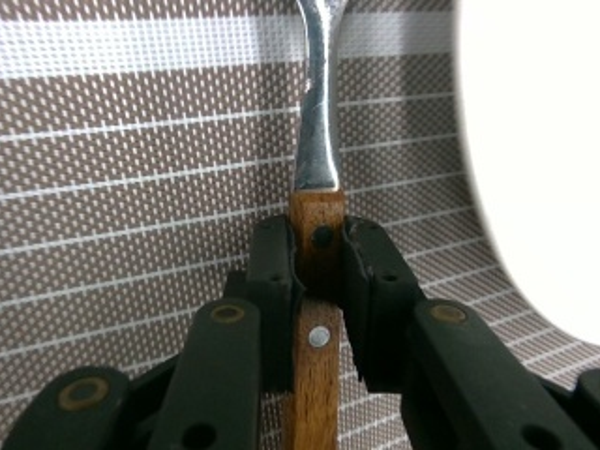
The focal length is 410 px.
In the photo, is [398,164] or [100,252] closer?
[100,252]

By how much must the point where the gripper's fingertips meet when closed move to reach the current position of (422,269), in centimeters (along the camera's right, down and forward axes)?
(3.8, 0.7, 2.8)

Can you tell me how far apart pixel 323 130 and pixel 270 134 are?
0.86 inches

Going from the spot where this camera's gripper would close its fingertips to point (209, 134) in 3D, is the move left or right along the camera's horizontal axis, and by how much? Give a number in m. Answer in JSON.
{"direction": "left", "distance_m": 0.026}

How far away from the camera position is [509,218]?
103 millimetres

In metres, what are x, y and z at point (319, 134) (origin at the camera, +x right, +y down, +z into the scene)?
(0.004, -0.020, 0.090)

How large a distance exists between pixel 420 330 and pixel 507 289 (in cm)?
11.1

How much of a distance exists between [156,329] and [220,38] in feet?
0.255

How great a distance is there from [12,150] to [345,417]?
0.130m

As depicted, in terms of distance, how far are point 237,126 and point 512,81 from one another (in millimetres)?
68

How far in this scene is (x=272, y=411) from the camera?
120 millimetres

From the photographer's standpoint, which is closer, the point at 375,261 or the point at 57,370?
the point at 375,261

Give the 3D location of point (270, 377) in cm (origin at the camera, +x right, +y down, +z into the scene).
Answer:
(-0.6, 2.9, 7.6)

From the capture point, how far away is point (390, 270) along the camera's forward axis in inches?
3.08

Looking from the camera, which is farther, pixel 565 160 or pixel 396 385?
pixel 565 160

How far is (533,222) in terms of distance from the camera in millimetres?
111

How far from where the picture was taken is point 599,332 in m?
0.128

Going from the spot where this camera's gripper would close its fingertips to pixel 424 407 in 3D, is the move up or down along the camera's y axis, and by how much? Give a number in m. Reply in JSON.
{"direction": "down", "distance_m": 0.022}

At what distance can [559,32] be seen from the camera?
5.14 inches

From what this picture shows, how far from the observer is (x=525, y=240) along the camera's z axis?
4.26 inches

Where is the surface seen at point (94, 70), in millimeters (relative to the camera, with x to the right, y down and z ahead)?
(-46, -35, 89)

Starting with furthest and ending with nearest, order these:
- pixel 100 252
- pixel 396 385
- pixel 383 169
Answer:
pixel 383 169 > pixel 100 252 > pixel 396 385

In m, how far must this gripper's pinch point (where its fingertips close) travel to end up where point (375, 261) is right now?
0.034

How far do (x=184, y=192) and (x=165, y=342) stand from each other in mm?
42

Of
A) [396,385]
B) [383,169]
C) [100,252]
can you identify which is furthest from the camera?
[383,169]

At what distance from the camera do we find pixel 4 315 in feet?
0.309

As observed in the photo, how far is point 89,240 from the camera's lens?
3.83 inches
